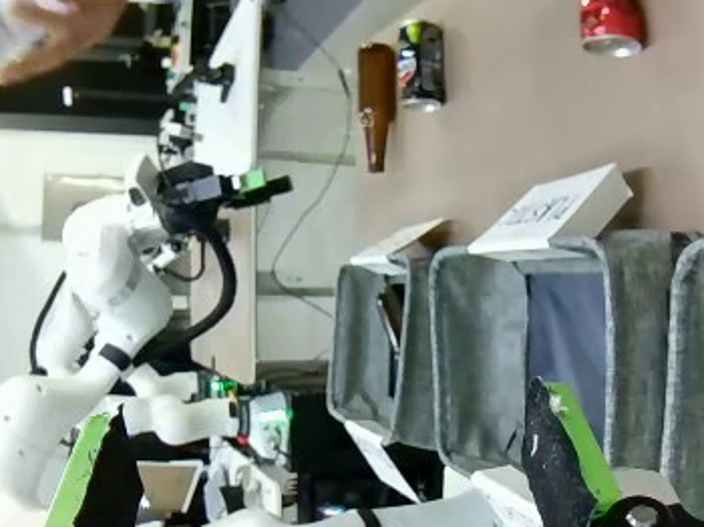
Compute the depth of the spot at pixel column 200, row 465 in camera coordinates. Around 2581 mm.
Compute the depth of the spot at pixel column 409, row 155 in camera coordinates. Around 1024 mm.
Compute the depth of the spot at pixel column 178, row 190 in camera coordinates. Around 967 mm.
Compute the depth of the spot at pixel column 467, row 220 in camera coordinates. Around 871 mm.
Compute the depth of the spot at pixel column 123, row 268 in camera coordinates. Around 988 mm.
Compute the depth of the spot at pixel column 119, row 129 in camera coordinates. Around 5746 mm.
